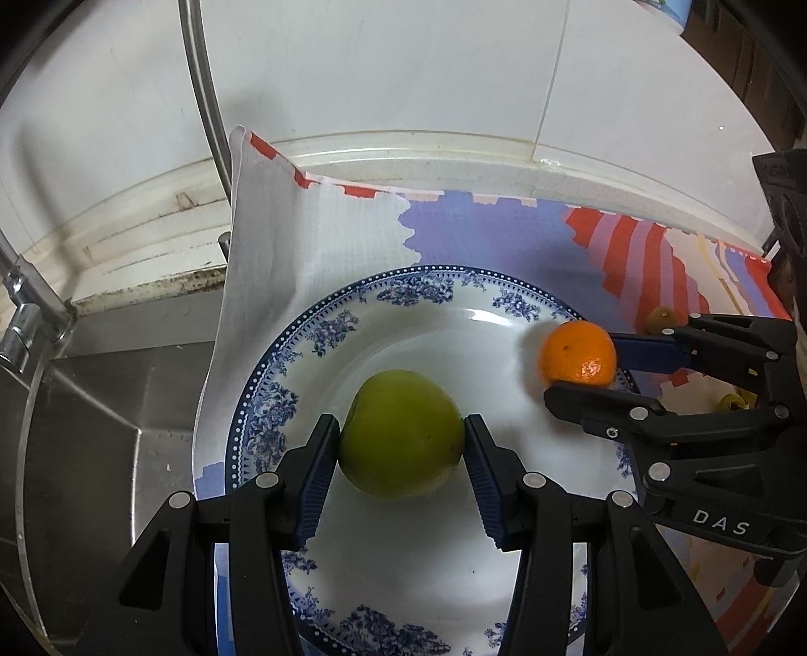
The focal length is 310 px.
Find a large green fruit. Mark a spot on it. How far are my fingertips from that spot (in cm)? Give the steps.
Where the fingertips would meet: at (399, 423), depth ≈ 13.1 cm
Large green fruit: at (402, 440), depth ≈ 9.3 cm
Forward = object depth − fingertip depth = 9.3 − 13.1 = -3.8 cm
Right of the fingertips ≈ 0.1 cm
Down from the fingertips ≈ -0.4 cm
Straight-line distance = √(forward² + right² + down²) = √((-3.8)² + 0.1² + (-0.4)²) = 3.8 cm
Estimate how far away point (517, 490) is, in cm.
7.2
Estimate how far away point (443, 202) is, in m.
0.235
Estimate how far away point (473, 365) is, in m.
0.162
